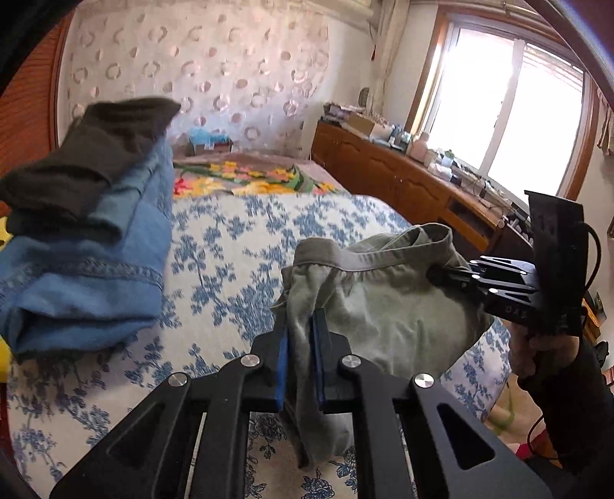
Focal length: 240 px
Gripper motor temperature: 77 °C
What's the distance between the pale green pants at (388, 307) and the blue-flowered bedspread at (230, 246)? Approximately 21.4 cm
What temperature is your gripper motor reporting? My gripper motor is reporting 77 °C.
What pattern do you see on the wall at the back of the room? The back wall has a pale covering dotted with ring-like or curved shapes.
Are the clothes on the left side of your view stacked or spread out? Stacked in a pile
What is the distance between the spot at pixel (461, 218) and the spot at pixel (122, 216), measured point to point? Approximately 147.6 cm
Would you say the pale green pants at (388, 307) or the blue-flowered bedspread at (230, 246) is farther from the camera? The blue-flowered bedspread
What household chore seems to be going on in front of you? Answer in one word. Folding
